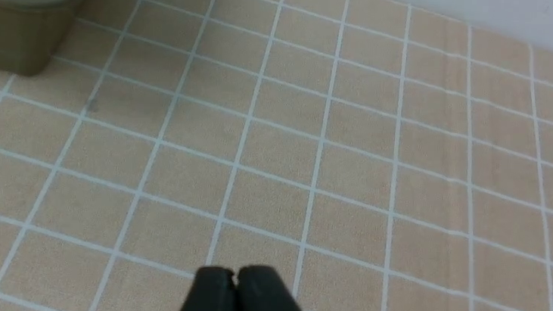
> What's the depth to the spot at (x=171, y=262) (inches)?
The spot at (x=171, y=262) sits 14.0 inches from the camera.
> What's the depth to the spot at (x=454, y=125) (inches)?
The spot at (x=454, y=125) sits 18.6 inches from the camera.
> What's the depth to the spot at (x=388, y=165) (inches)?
The spot at (x=388, y=165) sits 17.2 inches from the camera.
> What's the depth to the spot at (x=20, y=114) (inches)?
The spot at (x=20, y=114) sits 15.2 inches from the camera.
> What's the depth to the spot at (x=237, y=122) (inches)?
The spot at (x=237, y=122) sits 16.7 inches from the camera.
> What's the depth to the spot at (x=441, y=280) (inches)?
The spot at (x=441, y=280) sits 15.5 inches from the camera.
